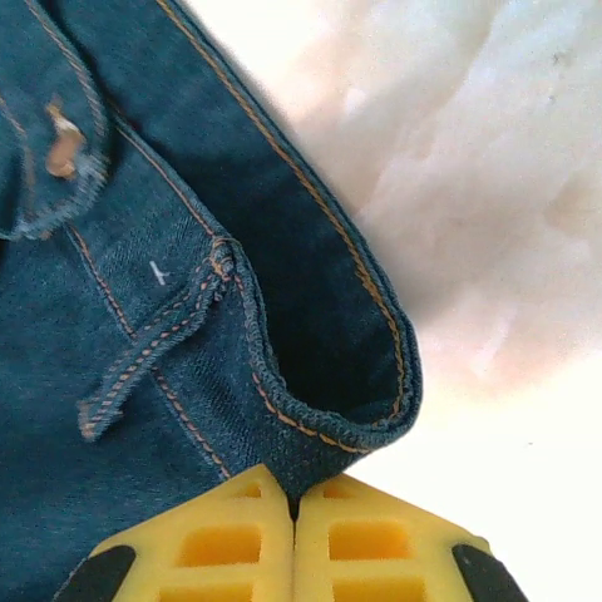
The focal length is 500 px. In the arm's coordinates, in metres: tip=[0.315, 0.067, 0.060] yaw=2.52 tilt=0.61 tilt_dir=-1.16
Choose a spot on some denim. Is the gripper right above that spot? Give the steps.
Denim: at (171, 319)
Where the gripper would land: (368, 423)
Offset right in the image ≈ -0.062 m
Offset up in the image ≈ 0.023 m
Image right, in the arm's axes = (cos(yaw), sin(yaw)) = (cos(2.52), sin(2.52)) = (-0.813, 0.582)
Image up, in the arm's axes = (-sin(yaw), cos(yaw)) = (-0.582, -0.813)
Move = offset right × image right + offset up × image up = -0.062 × (-0.813, 0.582) + 0.023 × (-0.582, -0.813) = (0.037, -0.055) m
New position = tip + move = (0.315, 0.067) + (0.037, -0.055) = (0.352, 0.012) m
Distance to move = √(0.037² + (-0.055)²) = 0.066 m
Lined up (within 0.02 m)? 0.066 ≥ 0.02, so no
